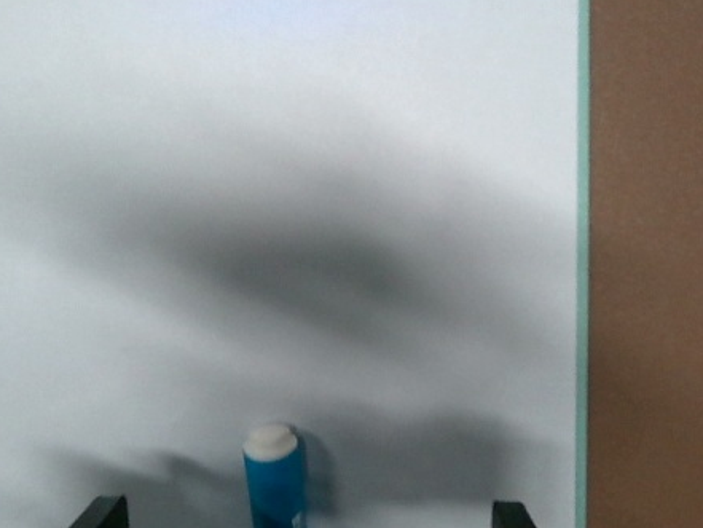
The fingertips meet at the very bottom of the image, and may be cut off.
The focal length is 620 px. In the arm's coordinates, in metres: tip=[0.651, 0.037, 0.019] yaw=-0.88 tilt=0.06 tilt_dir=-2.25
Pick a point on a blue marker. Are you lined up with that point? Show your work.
Blue marker: pixel (273, 449)
Spot straight below the gripper: (318, 479)
Error right in the image ≈ -0.012 m
Error up in the image ≈ 0.014 m
Image right, in the arm's axes = (cos(yaw), sin(yaw)) = (cos(-0.88), sin(-0.88)) = (0.637, -0.771)
Image up, in the arm's axes = (-sin(yaw), cos(yaw)) = (0.771, 0.637)
Move = error right × image right + error up × image up = -0.012 × (0.637, -0.771) + 0.014 × (0.771, 0.637) = (0.003, 0.018) m
New position = tip + move = (0.651, 0.037) + (0.003, 0.018) = (0.654, 0.055) m
Length of the move = √(0.003² + 0.018²) = 0.018 m
Lined up (within 0.02 m)? 0.018 < 0.02, so yes
